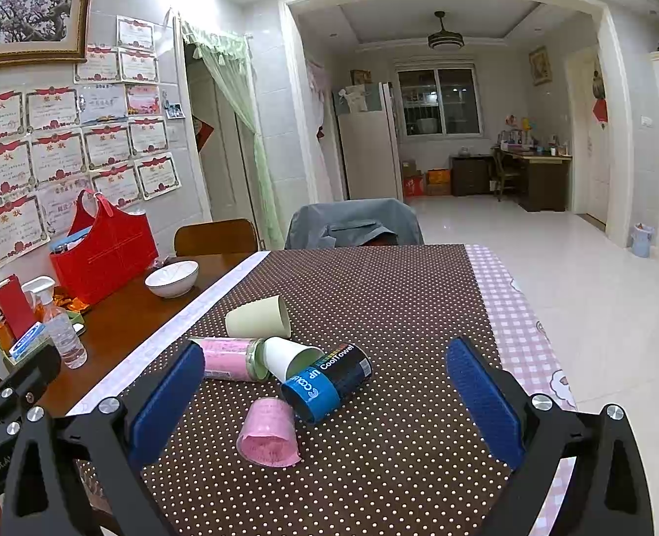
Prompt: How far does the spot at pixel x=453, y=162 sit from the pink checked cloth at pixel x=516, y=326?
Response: 4.44 metres.

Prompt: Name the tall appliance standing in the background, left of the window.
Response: A refrigerator

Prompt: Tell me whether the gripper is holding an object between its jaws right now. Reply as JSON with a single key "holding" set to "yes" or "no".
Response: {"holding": "no"}

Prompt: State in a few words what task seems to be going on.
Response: Picking up or sorting cups

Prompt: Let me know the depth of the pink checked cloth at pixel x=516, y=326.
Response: 0.45 metres.

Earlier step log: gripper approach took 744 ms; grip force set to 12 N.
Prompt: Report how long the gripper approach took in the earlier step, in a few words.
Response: 744 ms

